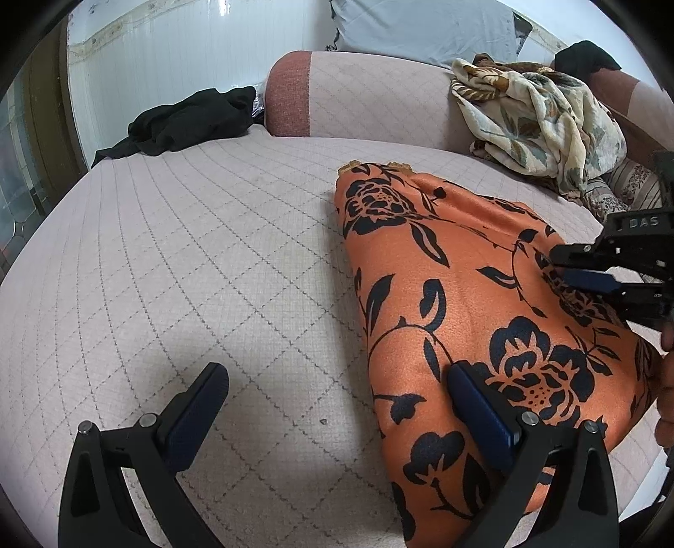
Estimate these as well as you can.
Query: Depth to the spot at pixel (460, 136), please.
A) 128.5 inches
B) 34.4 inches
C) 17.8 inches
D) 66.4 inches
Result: C)
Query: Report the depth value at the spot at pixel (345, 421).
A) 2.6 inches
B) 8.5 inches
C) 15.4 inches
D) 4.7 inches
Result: D)
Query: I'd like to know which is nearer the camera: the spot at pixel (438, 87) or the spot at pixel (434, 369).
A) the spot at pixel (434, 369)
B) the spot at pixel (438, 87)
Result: A)
